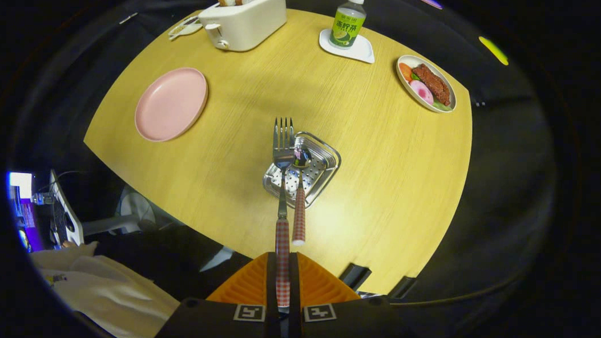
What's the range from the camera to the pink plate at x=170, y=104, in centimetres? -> 33.7 cm
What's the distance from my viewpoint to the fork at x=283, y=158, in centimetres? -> 18.1 cm
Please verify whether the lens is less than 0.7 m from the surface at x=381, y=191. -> yes
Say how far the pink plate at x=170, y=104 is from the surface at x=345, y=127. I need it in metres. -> 0.395 m
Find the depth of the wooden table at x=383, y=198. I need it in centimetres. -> 34.0 cm
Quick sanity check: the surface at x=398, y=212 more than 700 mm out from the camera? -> no
